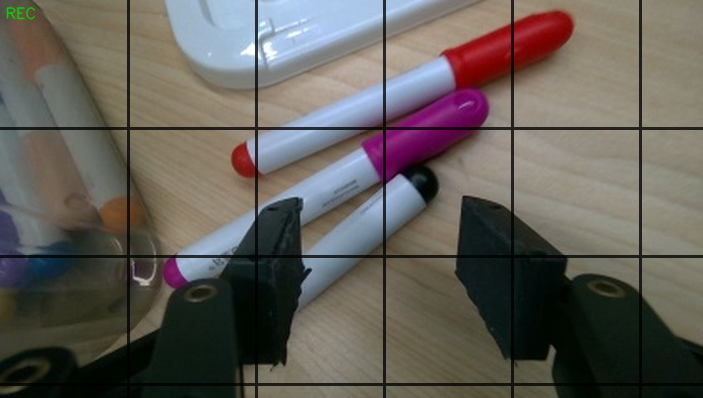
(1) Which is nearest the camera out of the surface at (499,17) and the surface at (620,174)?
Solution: The surface at (620,174) is closer.
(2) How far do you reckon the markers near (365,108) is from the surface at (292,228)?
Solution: 6.8 cm
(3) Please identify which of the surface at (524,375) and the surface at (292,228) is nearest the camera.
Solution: The surface at (292,228), I think.
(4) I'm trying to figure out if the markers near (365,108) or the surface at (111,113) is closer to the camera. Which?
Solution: The markers near (365,108) sits closer.
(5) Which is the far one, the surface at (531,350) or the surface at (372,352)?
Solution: The surface at (372,352) is deeper.
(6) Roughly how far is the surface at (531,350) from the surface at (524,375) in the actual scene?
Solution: Straight line: 5.7 cm.
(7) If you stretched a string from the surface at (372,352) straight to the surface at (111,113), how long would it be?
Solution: Estimated: 16.5 cm.
